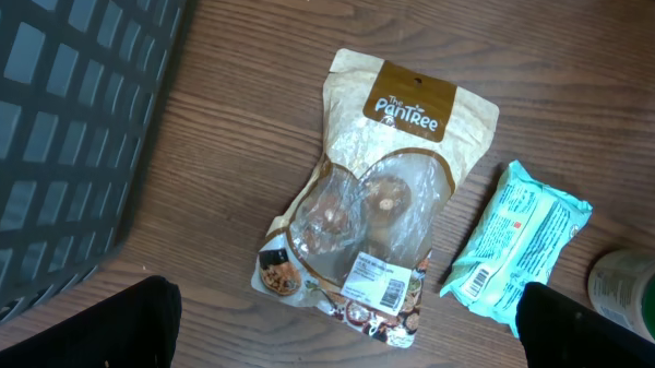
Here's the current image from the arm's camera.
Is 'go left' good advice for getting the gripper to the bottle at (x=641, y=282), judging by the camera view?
No.
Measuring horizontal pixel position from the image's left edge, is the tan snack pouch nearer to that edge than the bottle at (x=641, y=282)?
Yes.
